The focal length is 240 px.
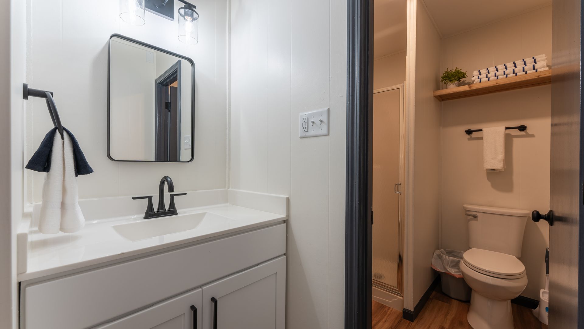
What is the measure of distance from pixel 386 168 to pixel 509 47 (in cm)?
152

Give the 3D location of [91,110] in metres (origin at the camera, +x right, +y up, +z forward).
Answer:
(-0.94, 0.26, 1.13)

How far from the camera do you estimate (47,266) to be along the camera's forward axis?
63 cm

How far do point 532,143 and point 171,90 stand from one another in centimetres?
280

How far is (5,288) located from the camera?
0.46 metres

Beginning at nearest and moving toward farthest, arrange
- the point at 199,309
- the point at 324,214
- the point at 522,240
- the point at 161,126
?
the point at 199,309 → the point at 324,214 → the point at 161,126 → the point at 522,240

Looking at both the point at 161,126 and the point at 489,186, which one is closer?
the point at 161,126

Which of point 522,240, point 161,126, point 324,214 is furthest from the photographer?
point 522,240

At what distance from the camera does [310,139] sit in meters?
1.15

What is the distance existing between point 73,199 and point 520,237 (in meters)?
2.86

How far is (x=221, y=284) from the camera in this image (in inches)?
38.4

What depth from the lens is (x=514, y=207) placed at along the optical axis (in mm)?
2076

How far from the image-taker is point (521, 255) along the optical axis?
2.04 m

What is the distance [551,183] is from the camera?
0.94 m

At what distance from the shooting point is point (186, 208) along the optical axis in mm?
1419

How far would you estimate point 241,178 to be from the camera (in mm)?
1545

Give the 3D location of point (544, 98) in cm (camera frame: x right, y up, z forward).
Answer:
(207, 54, 196)

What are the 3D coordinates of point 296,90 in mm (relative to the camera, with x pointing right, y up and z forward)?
(21, 374, 1211)

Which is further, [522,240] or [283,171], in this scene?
[522,240]

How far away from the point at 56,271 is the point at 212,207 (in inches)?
34.8

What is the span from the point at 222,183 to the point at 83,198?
28.0 inches

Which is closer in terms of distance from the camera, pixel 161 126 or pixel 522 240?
pixel 161 126

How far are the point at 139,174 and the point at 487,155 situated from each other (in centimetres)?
268
